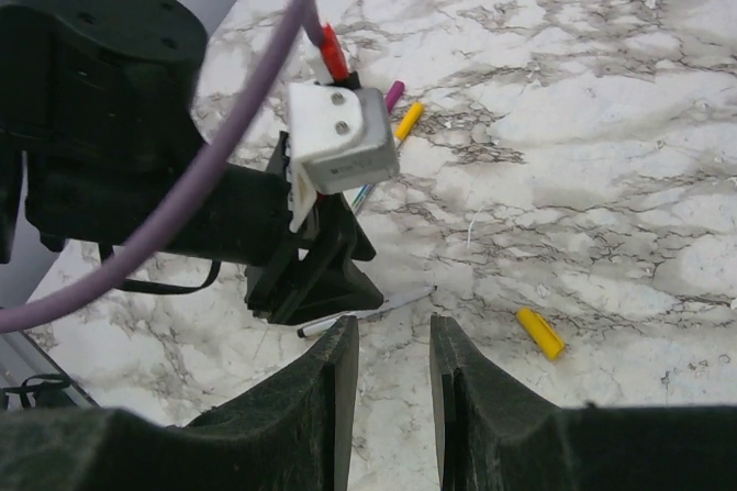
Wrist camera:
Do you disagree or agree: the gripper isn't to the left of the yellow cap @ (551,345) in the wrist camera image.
disagree
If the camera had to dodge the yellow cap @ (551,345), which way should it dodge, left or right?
left
